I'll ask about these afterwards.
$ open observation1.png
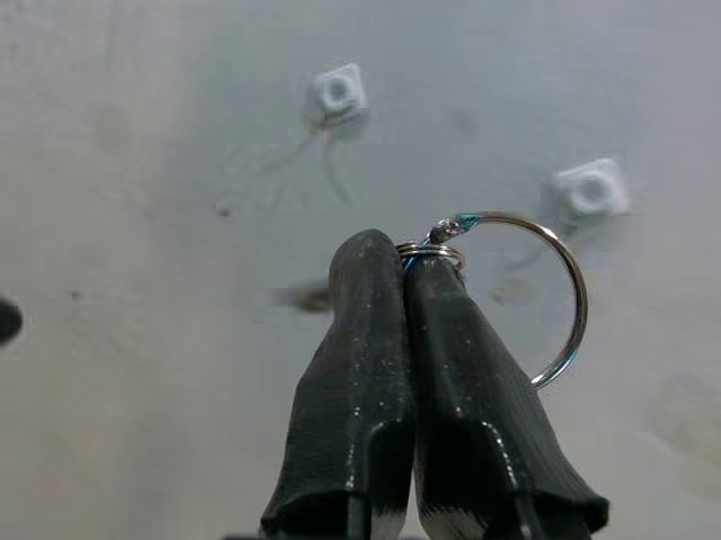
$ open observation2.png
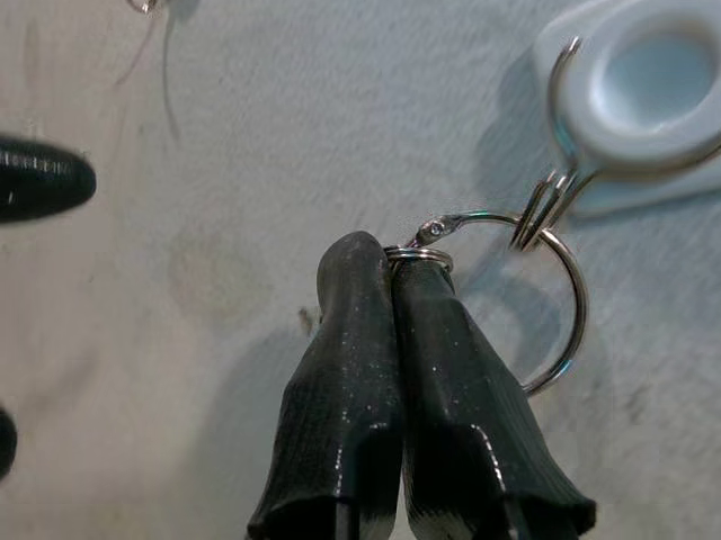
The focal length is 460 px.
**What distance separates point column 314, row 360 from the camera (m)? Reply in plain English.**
Maybe 0.063 meters.

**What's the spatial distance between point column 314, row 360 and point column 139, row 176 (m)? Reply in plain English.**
~0.225 meters

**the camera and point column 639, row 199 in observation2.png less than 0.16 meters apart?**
yes

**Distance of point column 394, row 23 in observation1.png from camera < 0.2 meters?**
no

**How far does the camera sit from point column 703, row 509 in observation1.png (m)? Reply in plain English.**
It's about 0.333 meters away.

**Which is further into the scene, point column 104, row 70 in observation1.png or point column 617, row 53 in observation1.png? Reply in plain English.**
Point column 104, row 70 in observation1.png, by depth.

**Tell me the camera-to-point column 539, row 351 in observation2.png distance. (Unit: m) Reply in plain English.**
Around 0.101 meters.

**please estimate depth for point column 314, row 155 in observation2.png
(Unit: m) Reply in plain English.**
That's 0.145 meters.

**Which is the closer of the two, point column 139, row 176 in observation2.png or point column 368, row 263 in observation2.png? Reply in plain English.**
Point column 368, row 263 in observation2.png sits closer.

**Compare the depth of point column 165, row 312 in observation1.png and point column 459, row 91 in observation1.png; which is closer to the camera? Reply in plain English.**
That would be point column 459, row 91 in observation1.png.

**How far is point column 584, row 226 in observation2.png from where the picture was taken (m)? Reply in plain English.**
0.095 meters from the camera.

